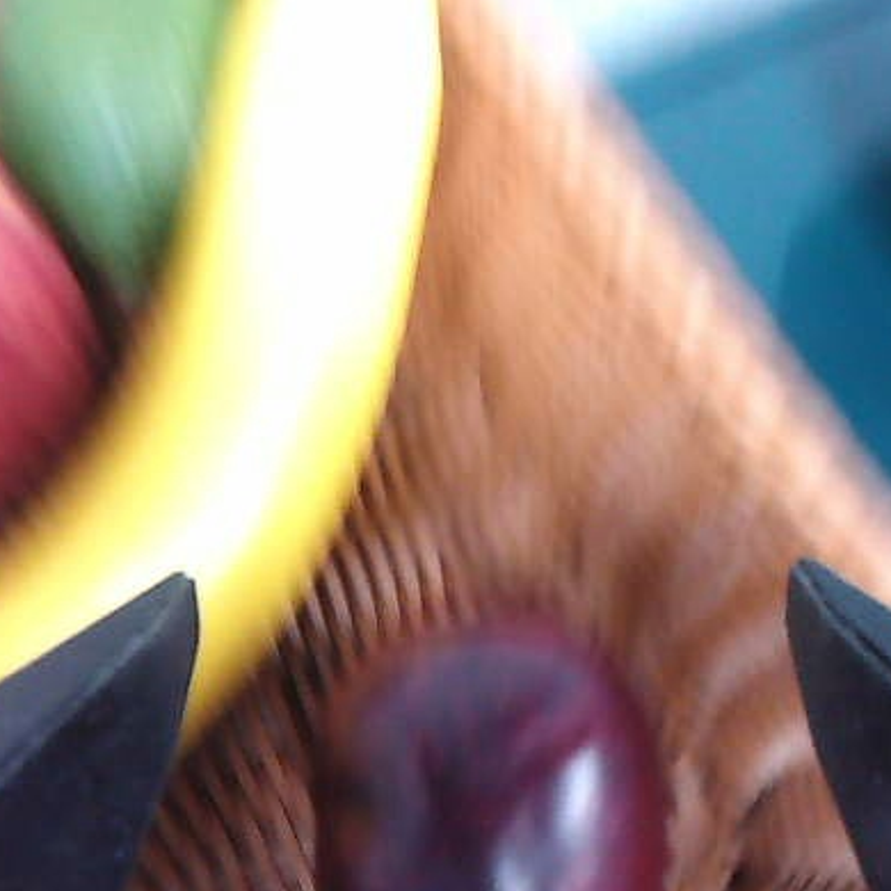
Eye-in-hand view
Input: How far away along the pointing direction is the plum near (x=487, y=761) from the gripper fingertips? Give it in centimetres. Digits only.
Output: 1.2
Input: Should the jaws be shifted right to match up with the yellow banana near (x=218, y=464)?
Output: no
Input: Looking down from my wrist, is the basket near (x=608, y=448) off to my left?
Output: no
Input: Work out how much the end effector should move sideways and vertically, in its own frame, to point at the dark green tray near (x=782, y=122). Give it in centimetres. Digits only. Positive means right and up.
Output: (7.4, 3.0)
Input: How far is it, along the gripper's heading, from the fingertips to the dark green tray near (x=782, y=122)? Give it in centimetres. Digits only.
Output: 17.3
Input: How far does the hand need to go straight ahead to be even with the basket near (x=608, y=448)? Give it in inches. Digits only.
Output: 3.1
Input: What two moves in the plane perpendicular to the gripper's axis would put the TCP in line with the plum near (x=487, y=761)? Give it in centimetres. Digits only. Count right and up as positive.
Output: (-0.2, -3.6)
